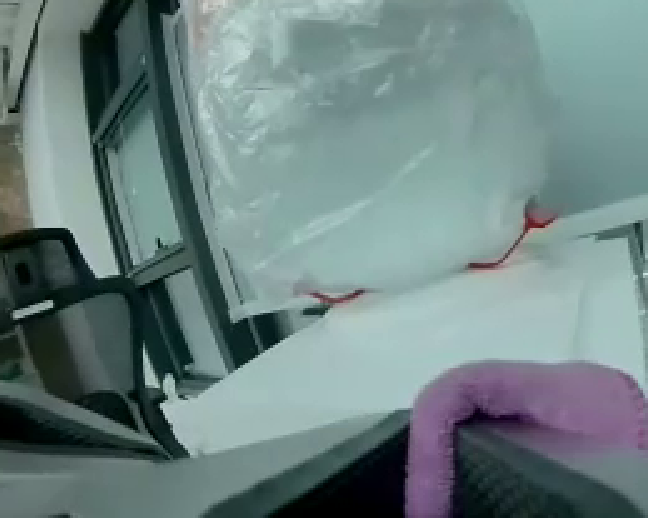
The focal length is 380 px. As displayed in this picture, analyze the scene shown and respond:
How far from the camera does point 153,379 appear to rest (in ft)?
6.948

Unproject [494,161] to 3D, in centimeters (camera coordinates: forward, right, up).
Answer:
(18.1, 8.8, 5.2)

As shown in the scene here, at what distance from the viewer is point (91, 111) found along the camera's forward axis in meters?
2.027

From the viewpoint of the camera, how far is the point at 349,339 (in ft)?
0.849

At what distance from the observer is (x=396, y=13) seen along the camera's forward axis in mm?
159

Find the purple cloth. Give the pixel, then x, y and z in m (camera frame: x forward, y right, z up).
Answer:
(499,414), at (0.092, 0.045, -0.043)

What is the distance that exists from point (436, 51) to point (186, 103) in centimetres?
146.6

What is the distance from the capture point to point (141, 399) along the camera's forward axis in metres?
1.017

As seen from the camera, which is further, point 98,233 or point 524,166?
point 98,233

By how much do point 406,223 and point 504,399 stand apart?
118 mm

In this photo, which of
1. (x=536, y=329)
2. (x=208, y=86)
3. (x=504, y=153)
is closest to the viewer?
(x=536, y=329)

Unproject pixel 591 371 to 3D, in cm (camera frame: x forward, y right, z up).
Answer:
(8.9, 7.4, -3.5)

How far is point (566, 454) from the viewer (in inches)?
2.70

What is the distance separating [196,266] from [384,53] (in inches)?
54.01

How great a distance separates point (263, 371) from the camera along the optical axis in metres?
0.275

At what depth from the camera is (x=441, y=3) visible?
0.507 ft

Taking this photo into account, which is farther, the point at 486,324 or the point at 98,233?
the point at 98,233

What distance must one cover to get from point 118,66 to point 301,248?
2.370 metres
